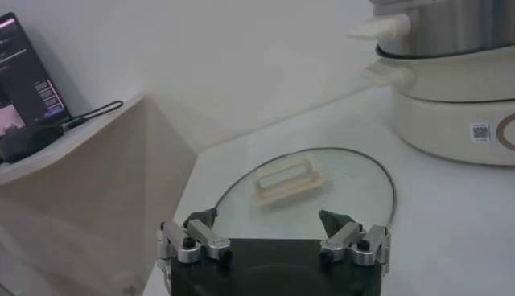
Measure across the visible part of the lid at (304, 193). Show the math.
Actual size ≈ 27.5 cm
Opposite edges: (225, 193), (395, 193)
Size in pixels = 395 − 225 = 170 px
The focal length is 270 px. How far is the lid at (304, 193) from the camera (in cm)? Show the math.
Depth = focal length × actual size / size in pixels = 270 × 27.5 / 170 = 43.7 cm
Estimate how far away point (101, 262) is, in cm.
88.1
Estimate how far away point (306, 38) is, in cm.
59.9
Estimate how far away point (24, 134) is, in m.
0.415
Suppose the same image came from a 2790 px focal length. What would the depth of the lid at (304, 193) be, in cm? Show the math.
Depth = focal length × actual size / size in pixels = 2790 × 27.5 / 170 = 451.3 cm
